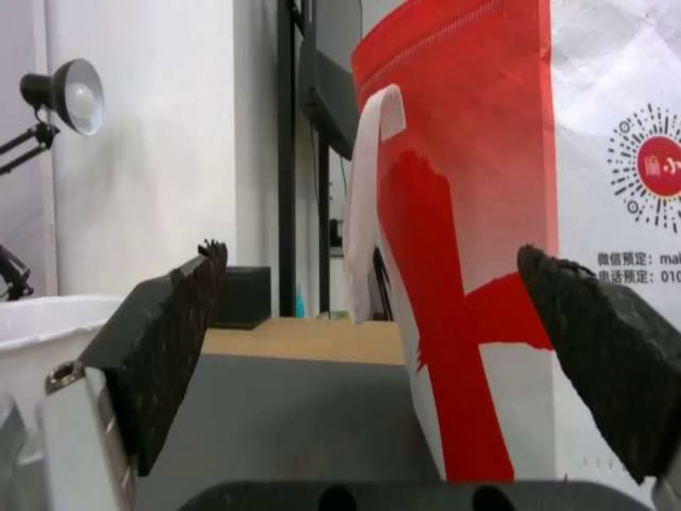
The distance from the camera to pixel (295,102) comes out to 102 cm.
From pixel (131,174) to pixel (318,277) it is 79 cm.
The distance between the lens and pixel (257,86) is 100 cm.
In this image, the depth of pixel (604,179) is roughly 16 cm.
The camera is separated from pixel (318,277) by 152 cm.
From the lens, pixel (131,174) is about 94 cm away.
Comparing how far pixel (107,426) and pixel (181,433) are from the camera, the farther is pixel (181,433).
